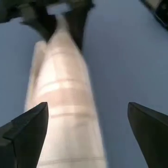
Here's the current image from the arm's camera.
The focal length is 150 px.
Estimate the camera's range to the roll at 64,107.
About 166 millimeters.
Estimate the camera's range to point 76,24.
About 208 millimeters.
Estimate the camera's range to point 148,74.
About 267 millimeters.
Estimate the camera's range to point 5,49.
About 275 millimeters.
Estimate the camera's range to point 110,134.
About 211 millimeters.
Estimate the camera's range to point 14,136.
About 59 millimeters.
